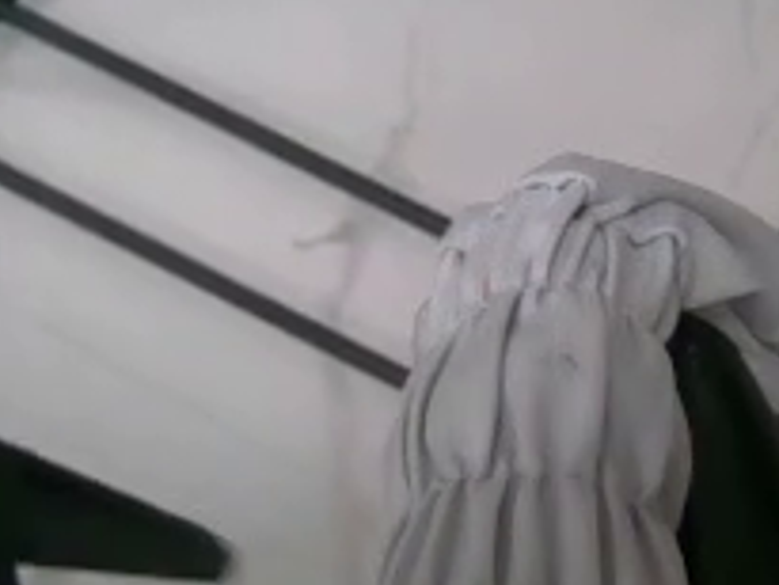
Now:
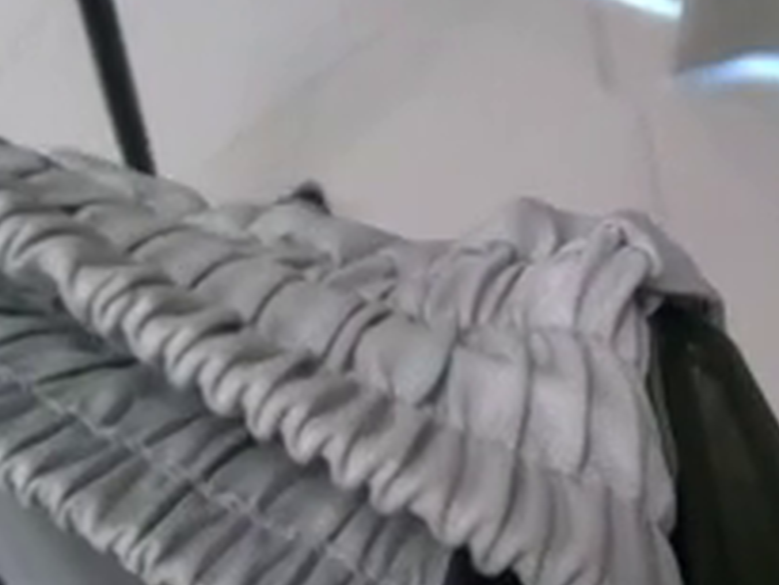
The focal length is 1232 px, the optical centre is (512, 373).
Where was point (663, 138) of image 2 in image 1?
out of view
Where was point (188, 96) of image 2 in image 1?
out of view
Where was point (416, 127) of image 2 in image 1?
out of view
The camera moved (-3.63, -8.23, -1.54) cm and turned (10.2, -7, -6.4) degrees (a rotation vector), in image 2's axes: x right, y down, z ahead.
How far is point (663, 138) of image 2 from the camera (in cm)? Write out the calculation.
Same point in image 1: out of view, so can't triangulate
Depth ≈ 136.1 cm
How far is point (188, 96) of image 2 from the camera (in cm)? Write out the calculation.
Same point in image 1: out of view, so can't triangulate
Depth ≈ 134.5 cm
